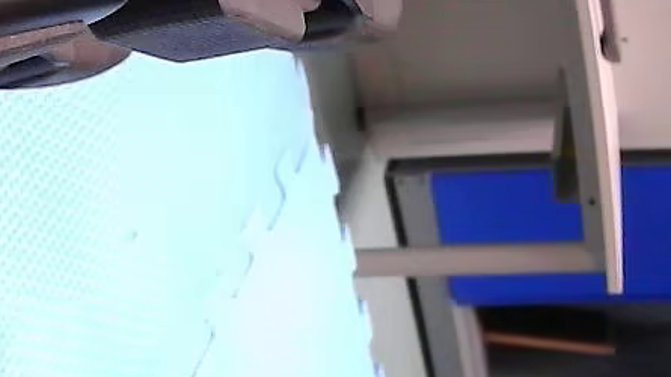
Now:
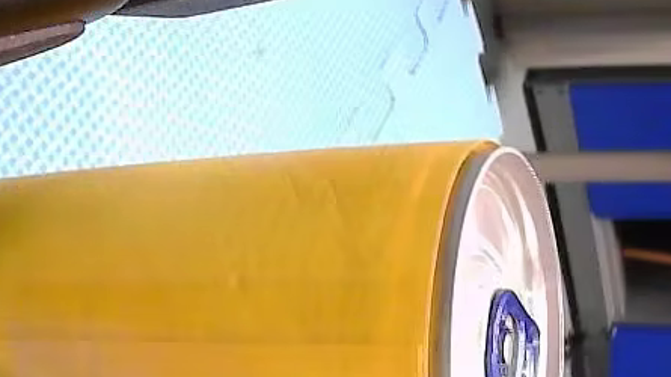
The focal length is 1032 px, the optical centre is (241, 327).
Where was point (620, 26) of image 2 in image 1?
[485, 115]
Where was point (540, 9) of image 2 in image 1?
[404, 100]
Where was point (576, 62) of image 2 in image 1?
[439, 152]
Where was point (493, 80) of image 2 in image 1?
[354, 173]
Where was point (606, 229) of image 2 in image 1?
[468, 316]
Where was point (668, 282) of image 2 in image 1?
[532, 366]
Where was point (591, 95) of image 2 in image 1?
[454, 185]
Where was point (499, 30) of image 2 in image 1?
[362, 123]
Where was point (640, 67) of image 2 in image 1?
[504, 155]
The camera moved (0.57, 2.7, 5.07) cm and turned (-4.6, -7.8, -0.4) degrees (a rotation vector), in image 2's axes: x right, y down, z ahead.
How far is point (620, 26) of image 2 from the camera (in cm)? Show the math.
Same point in image 1: (485, 115)
Lens distortion: too large to triangulate
Estimated depth ≈ 235.3 cm
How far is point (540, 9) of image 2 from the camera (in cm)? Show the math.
Same point in image 1: (404, 100)
Lens distortion: too large to triangulate
Estimated depth ≈ 242.3 cm
